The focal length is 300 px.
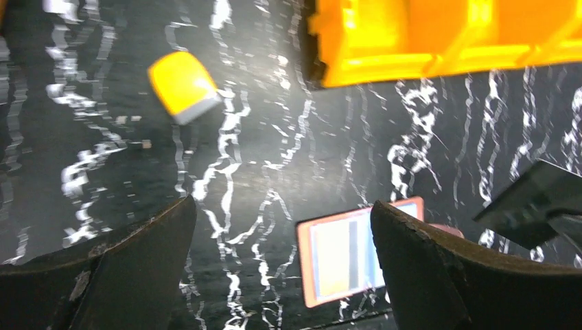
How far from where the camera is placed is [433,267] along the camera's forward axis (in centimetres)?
8.6

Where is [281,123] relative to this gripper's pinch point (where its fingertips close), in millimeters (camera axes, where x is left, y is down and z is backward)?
(2, -62, -146)

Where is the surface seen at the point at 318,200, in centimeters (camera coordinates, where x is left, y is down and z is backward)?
(-3.6, 3.5, -32.4)

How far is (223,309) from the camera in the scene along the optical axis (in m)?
0.319

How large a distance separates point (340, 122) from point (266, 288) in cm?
19.9

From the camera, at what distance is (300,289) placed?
0.341 metres

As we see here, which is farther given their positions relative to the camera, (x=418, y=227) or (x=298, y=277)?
(x=298, y=277)

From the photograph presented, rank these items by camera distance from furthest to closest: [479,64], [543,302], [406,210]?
[406,210], [479,64], [543,302]

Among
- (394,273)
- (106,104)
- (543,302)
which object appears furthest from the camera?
(106,104)

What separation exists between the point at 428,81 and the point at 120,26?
31.0cm

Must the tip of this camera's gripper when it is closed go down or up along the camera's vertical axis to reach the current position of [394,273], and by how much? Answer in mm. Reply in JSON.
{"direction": "down", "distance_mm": 24}

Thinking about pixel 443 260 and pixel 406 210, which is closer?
pixel 443 260

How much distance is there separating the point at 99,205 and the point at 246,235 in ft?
0.456

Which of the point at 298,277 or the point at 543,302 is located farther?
the point at 298,277

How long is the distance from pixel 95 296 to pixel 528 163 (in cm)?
50.0

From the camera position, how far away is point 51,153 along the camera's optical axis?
0.247m

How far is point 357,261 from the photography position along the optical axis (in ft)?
1.142

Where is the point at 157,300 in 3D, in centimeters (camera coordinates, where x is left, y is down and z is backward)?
(4.6, 4.8, -10.6)

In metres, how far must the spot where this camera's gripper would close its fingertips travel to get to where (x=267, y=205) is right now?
0.161

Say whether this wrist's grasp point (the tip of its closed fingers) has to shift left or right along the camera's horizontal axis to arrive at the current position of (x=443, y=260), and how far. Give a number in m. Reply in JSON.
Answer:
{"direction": "right", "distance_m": 0.045}

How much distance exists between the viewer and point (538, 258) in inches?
17.34

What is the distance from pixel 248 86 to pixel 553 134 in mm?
421

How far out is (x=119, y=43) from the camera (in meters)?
0.244

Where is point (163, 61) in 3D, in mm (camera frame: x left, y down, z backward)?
(99, -86, -238)

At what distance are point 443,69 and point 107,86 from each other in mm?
310

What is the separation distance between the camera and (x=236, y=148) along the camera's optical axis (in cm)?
28.8

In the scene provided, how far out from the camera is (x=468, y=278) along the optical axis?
69 millimetres
